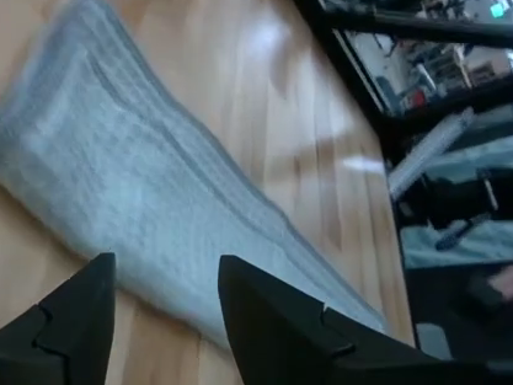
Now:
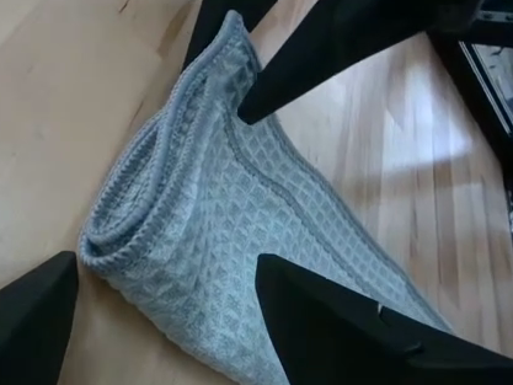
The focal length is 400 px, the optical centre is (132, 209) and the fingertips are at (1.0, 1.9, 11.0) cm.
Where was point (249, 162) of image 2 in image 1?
[125, 103]
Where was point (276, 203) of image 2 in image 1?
[155, 139]
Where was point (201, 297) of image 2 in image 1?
[80, 199]
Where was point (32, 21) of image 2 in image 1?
out of view
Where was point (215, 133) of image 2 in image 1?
[85, 72]
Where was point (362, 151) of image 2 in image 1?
[247, 120]
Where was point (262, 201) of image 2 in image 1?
[141, 135]
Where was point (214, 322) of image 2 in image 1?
[96, 224]
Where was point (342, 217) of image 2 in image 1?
[223, 161]
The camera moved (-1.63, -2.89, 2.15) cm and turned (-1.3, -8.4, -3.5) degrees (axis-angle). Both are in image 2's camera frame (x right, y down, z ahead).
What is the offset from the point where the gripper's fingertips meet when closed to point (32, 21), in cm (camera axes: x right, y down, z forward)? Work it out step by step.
In image 1: out of view, so can't triangulate
Depth by eye ≈ 11.0 cm
Right of the camera = (x − centre x) × depth / focal length = (32 − 132) × 11.0 / 400 = -2.8 cm
Down from the camera = (y − centre y) × depth / focal length = (21 − 209) × 11.0 / 400 = -5.2 cm
From the fingertips = (right, down, depth) − fingertips = (-2.8, -5.2, 11.0) − (1.0, 1.9, 11.0) = (-3.8, -7.1, 0.0) cm
Would the fingertips close on that exact spot? no
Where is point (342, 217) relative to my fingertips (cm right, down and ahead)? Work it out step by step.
In image 1: (223, 161)
Lens distortion: small
Without the rotation = (223, 161) rotated by (1.3, 8.4, 3.5) degrees = (291, 157)
Parallax in y = 157 − 217 = -60 px
Pixels from centre = 157 − 209 = -52 px
Depth = (focal length × move down − pixels from centre × move ahead) / parallax = (400 × (-2.89) − (-52) × 2.15) / (-60) = (-1156 − (-111.8)) / (-60) = -1044.2 / (-60) = 17.4 cm
Right of the camera = (x − centre x) × depth / focal length = (342 − 132) × 17.4 / 400 = 9.1 cm
Down from the camera = (y − centre y) × depth / focal length = (217 − 209) × 17.4 / 400 = 0.3 cm
From the fingertips = (right, down, depth) − fingertips = (9.1, 0.3, 17.4) − (1.0, 1.9, 11.0) = (8.1, -1.6, 6.4) cm
Would the fingertips close on that exact spot? no
